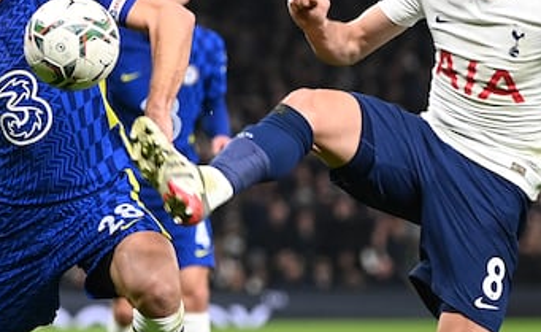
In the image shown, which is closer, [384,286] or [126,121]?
[126,121]

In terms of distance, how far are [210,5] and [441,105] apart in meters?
45.3

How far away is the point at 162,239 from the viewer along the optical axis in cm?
1379

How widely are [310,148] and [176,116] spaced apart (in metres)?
7.89

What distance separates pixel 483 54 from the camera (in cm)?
1448

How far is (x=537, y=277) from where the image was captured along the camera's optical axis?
49431mm

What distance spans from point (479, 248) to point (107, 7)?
5.43 feet

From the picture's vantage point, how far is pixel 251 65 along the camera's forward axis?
188 ft

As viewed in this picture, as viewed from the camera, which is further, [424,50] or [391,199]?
[424,50]

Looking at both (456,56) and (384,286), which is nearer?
(456,56)

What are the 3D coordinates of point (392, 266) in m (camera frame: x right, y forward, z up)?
(1.58, 49.43, -1.29)

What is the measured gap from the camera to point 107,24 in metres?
13.4

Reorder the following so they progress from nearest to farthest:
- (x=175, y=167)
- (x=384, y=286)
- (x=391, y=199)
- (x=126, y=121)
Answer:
(x=175, y=167) < (x=391, y=199) < (x=126, y=121) < (x=384, y=286)

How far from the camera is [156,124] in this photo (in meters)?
12.4

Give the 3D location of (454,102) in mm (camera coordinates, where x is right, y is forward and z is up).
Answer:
(702, 14613, 242)

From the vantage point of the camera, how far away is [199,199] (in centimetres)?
1194

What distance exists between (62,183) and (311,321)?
110 feet

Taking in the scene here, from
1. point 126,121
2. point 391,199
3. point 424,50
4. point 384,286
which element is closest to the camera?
point 391,199

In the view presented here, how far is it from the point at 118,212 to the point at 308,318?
110 feet

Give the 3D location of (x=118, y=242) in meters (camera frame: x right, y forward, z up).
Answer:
(-0.54, 13.65, -0.27)

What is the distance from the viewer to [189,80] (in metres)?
21.7

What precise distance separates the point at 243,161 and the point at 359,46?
7.03ft

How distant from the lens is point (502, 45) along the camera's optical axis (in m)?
14.4
